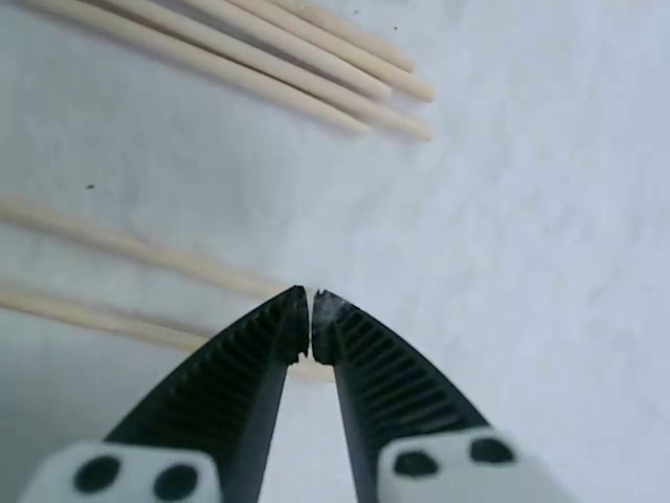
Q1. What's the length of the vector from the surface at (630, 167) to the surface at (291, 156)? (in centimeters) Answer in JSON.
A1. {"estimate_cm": 13.1}

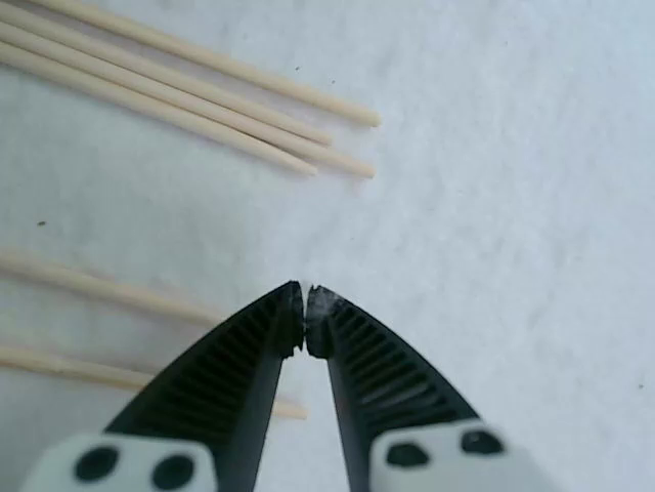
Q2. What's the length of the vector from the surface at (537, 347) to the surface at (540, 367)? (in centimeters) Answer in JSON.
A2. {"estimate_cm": 0.8}

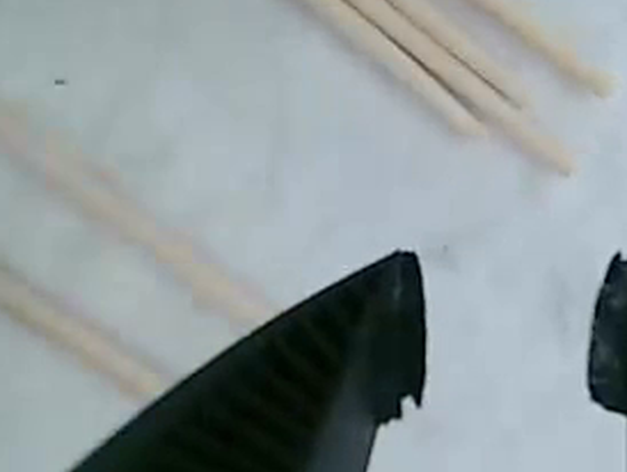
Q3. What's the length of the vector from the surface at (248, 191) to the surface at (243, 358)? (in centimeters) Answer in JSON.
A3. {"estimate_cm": 11.5}

